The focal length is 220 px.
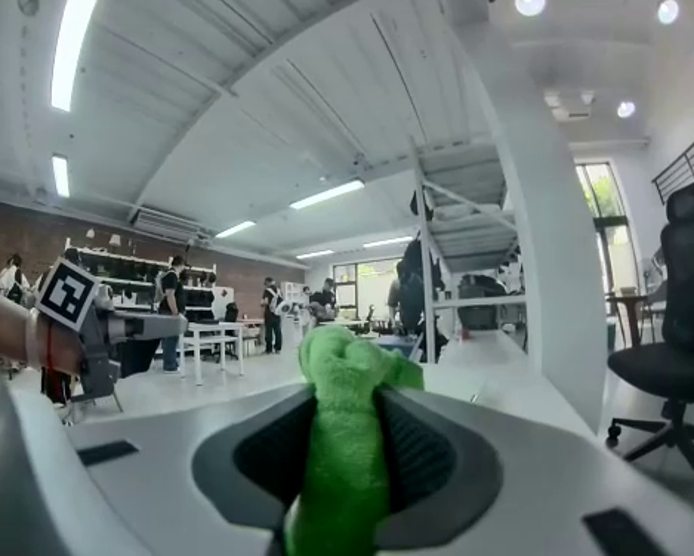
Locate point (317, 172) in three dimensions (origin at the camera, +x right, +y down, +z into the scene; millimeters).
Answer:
(-431, -1511, 2975)

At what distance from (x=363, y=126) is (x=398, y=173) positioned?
2.692 feet

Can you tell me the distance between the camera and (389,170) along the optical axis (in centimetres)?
277.0

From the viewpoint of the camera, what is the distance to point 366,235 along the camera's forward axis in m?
4.965

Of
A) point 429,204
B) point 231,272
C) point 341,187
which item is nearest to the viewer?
point 429,204

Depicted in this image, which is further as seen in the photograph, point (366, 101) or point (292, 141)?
point (292, 141)

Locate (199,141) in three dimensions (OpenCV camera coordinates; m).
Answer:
(-1.774, -1.615, 2.117)

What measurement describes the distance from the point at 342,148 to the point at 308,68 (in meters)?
1.109

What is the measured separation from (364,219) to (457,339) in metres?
3.294

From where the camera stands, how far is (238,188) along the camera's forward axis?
3.238 metres

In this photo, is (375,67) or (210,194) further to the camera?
(210,194)

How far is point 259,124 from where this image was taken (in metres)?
2.043

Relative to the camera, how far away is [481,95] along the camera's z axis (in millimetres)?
843

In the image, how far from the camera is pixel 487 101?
77.2cm

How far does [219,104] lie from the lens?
5.191ft

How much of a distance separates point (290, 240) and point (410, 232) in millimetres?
2774

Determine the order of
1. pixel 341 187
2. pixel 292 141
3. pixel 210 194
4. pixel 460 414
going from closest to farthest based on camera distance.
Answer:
pixel 460 414 → pixel 292 141 → pixel 341 187 → pixel 210 194

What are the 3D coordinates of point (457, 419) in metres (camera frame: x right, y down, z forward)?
(0.038, 0.049, 0.064)

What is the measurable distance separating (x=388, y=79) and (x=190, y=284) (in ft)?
16.018

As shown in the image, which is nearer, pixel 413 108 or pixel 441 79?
pixel 441 79

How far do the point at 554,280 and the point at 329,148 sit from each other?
268.0cm

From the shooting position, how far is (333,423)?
3.10 inches

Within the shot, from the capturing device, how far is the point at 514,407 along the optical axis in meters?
0.384
